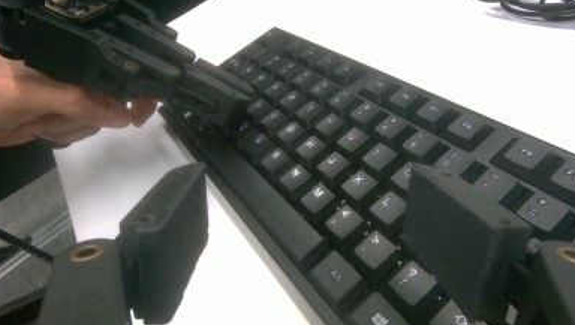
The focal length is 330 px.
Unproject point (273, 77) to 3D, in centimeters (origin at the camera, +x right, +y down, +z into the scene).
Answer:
(-1.1, -6.4, 24.3)

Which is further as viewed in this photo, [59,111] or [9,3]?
[59,111]

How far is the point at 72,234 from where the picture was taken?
3.613 ft

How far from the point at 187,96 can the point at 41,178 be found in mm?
1535

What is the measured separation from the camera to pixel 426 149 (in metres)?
0.16

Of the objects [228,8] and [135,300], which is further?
[228,8]

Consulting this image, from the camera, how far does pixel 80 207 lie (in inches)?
9.26

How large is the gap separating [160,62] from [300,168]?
9.8cm

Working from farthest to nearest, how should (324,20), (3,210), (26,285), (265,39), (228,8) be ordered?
(3,210)
(26,285)
(228,8)
(324,20)
(265,39)

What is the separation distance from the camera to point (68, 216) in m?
1.16

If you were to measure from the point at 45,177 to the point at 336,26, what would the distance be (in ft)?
4.98

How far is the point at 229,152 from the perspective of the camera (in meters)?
0.20

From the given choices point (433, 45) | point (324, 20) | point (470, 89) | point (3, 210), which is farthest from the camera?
point (3, 210)

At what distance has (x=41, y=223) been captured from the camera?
1.18m

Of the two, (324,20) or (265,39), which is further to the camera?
(324,20)

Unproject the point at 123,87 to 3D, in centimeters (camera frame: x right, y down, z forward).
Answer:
(-8.8, -4.0, 17.0)

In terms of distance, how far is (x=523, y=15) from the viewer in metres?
0.24

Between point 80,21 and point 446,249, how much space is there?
191 mm

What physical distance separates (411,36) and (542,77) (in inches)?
3.75

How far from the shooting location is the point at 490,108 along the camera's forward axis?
0.645 feet

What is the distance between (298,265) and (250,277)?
0.112ft

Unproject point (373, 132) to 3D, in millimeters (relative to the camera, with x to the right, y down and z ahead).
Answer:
(47, -17, 181)

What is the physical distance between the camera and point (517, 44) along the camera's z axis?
224 mm
